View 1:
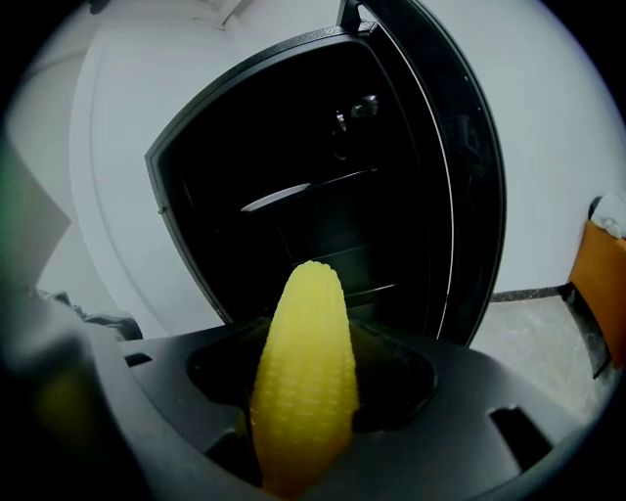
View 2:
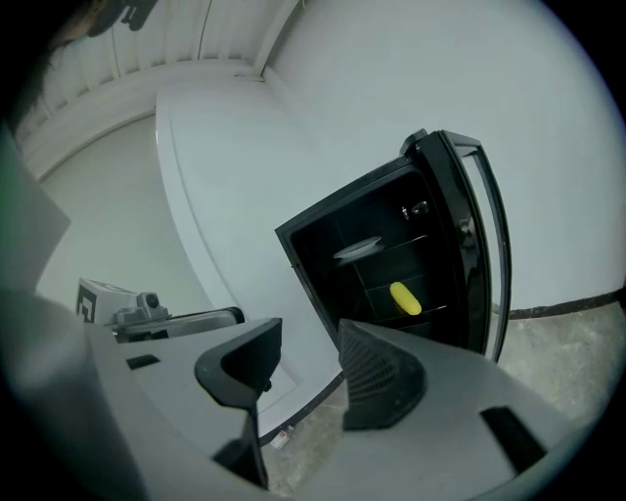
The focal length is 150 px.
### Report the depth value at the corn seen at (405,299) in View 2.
38.9 cm

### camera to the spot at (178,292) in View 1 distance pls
44.0 cm

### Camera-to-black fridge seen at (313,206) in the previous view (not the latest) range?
44.7 cm

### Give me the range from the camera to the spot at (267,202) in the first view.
28.1 cm

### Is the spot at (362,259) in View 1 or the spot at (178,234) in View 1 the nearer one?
The spot at (178,234) in View 1

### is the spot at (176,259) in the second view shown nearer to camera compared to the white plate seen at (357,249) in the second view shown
No

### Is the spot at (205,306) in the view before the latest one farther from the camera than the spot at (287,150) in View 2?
No

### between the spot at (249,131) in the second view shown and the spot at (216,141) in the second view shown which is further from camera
The spot at (249,131) in the second view shown

